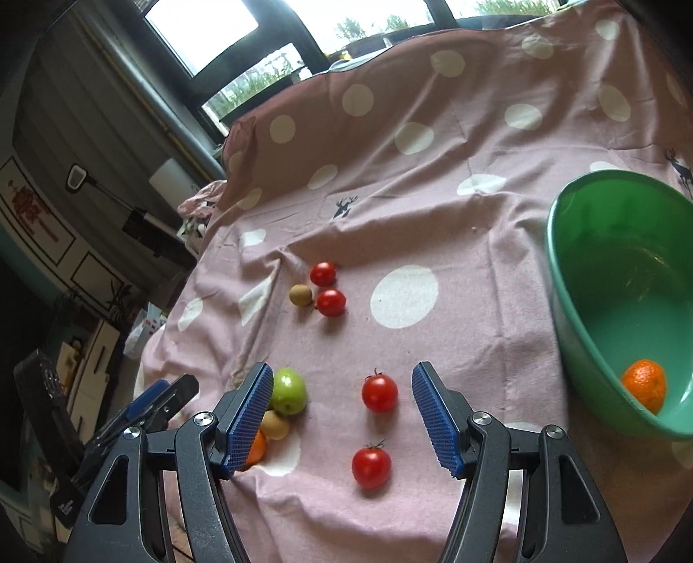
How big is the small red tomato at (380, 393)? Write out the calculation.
Actual span ≈ 2.8 cm
Endpoints: (362, 384), (397, 401)
Span in pixels = √((397 − 362)² + (401 − 384)²) = 39 px
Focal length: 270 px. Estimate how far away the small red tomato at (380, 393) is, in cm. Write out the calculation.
Depth = focal length × actual span / span in pixels = 270 × 2.8 / 39 = 19.4 cm
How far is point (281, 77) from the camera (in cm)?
90.3
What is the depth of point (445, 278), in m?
0.235
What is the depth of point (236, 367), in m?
0.252
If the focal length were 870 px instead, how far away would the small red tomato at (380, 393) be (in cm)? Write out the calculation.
Depth = focal length × actual span / span in pixels = 870 × 2.8 / 39 = 62.5 cm
